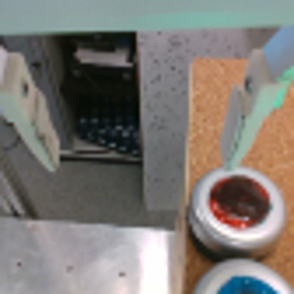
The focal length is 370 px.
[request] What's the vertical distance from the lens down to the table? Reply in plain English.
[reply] The lens's height over the table is 10.5 in.
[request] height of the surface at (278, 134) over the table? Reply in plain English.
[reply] Measured up from the table, the surface at (278, 134) is at 0.0 in.
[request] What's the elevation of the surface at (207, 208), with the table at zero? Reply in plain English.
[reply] Relative to the table, the height of the surface at (207, 208) is 1.5 in.
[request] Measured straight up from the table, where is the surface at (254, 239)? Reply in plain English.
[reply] Measured up from the table, the surface at (254, 239) is at 1.4 in.
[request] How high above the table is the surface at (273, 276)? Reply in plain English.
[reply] The surface at (273, 276) is 1.6 in above the table.
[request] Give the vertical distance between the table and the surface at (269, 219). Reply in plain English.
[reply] The surface at (269, 219) is 1.5 in above the table.
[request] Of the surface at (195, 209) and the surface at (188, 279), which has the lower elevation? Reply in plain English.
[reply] The one that's lower is the surface at (188, 279).
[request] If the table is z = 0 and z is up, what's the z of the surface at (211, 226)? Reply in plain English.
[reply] Measured up from the table, the surface at (211, 226) is at 1.4 in.
